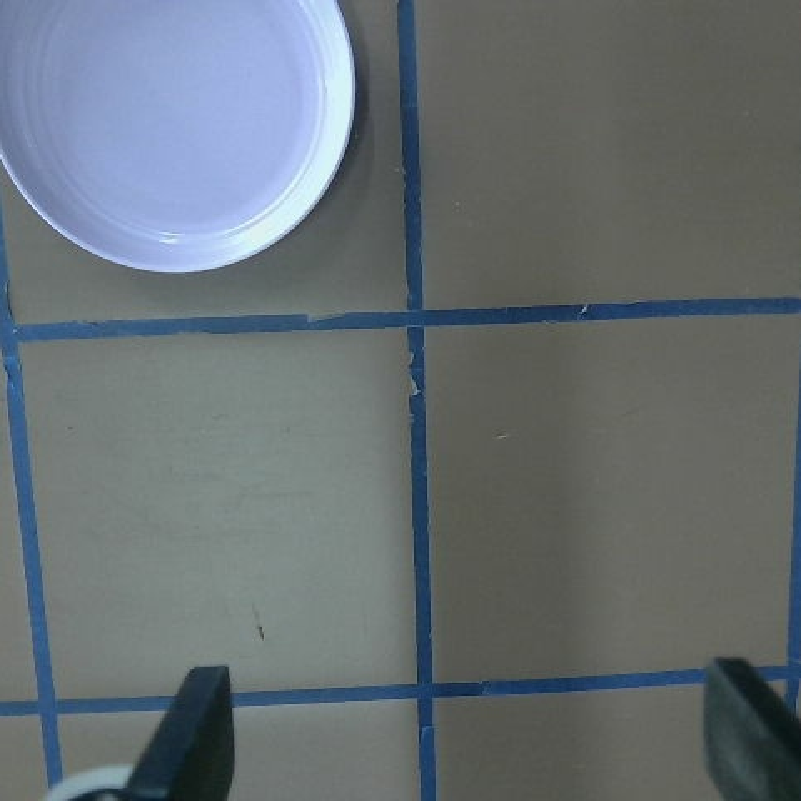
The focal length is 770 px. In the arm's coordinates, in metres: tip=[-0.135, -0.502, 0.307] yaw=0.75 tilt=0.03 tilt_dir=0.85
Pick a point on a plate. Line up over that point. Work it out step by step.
Plate: at (174, 132)
Spot straight below the gripper: (409, 440)
Error right in the image: about -0.131 m
Error up in the image: about 0.184 m
Image right, in the arm's axes = (cos(yaw), sin(yaw)) = (cos(0.75), sin(0.75)) = (0.732, 0.682)
Image up, in the arm's axes = (-sin(yaw), cos(yaw)) = (-0.682, 0.732)
Move = error right * image right + error up * image up = -0.131 * (0.732, 0.682) + 0.184 * (-0.682, 0.732) = (-0.221, 0.045) m
Goal = tip + move = (-0.135, -0.502) + (-0.221, 0.045) = (-0.356, -0.457) m
Length of the move = sqrt((-0.221)^2 + 0.045^2) = 0.226 m
Lined up before moving (within 0.02 m)? 0.226 >= 0.02, so no
